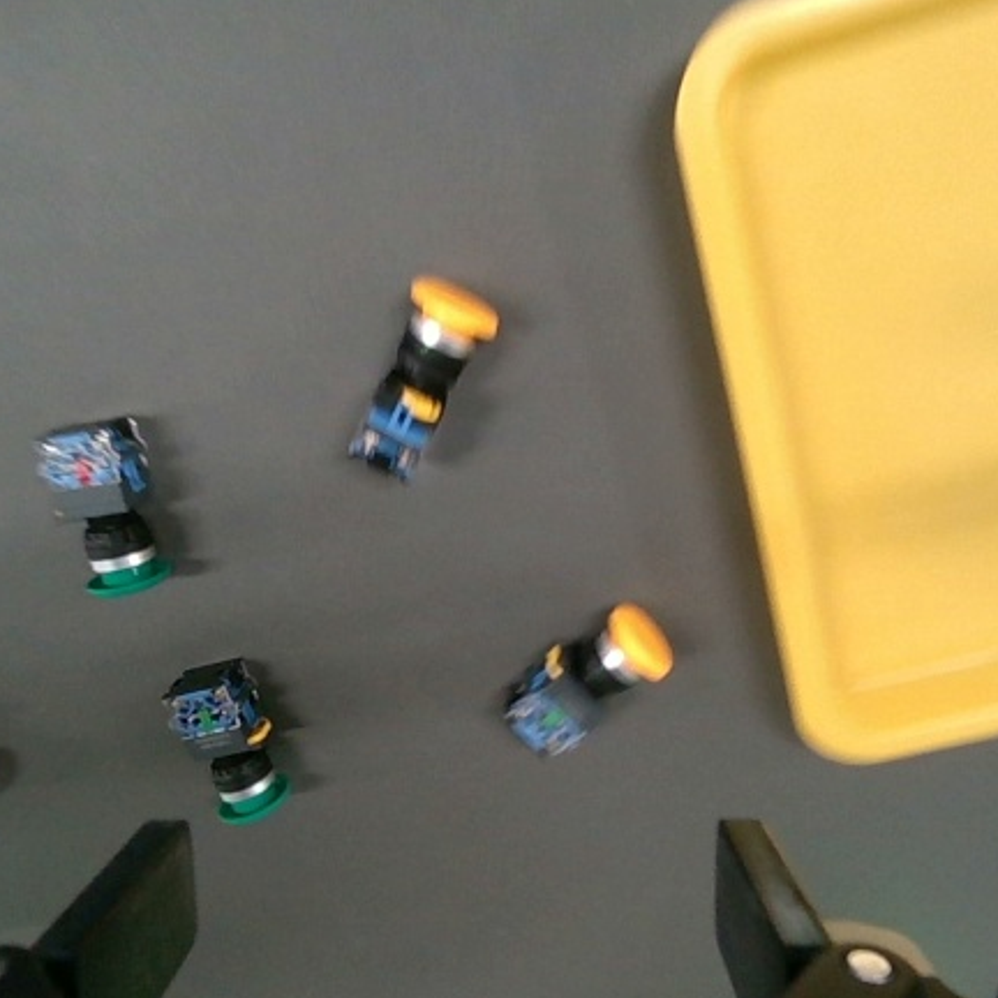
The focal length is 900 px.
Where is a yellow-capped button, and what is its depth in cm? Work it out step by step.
Position in the image: (456, 308)
Endpoints: (412, 287), (497, 330)
Apparent size = √((497 − 412)² + (330 − 287)²) = 95 px
Real size ≈ 3.8 cm
Distance = focal length × real size / apparent size = 900 × 3.8 / 95 = 36.0 cm
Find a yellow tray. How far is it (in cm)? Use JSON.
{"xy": [959, 181], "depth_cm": 35.6}
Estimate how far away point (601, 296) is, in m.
0.38
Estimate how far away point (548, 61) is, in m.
0.35
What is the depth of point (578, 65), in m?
0.35
